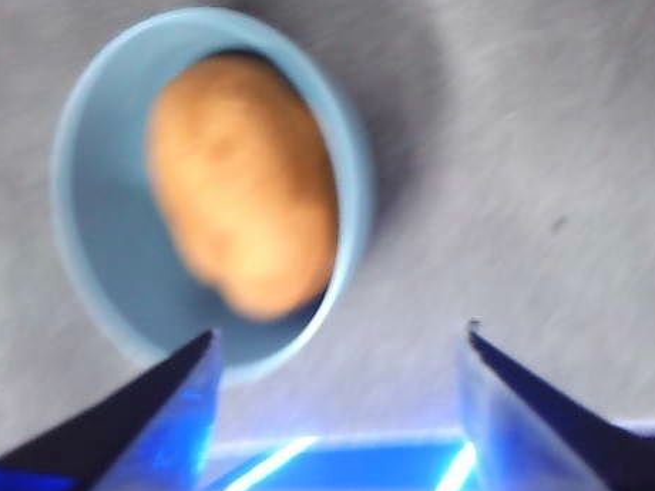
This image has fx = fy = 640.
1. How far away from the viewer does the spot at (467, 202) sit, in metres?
0.226
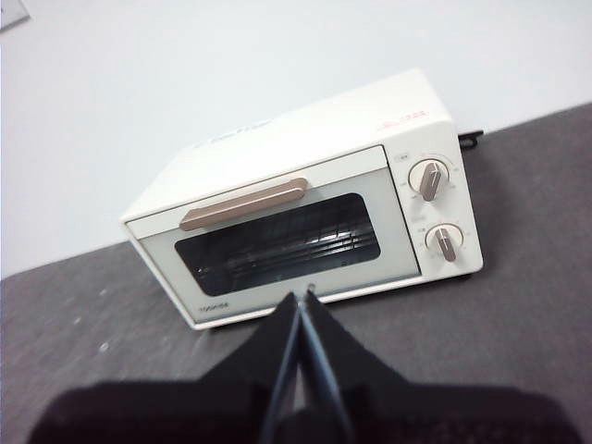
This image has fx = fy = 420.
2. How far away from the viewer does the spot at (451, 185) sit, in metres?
0.395
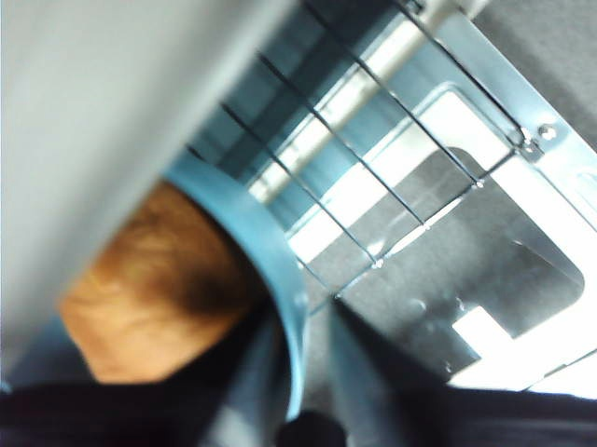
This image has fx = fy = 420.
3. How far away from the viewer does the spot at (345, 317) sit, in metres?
0.118
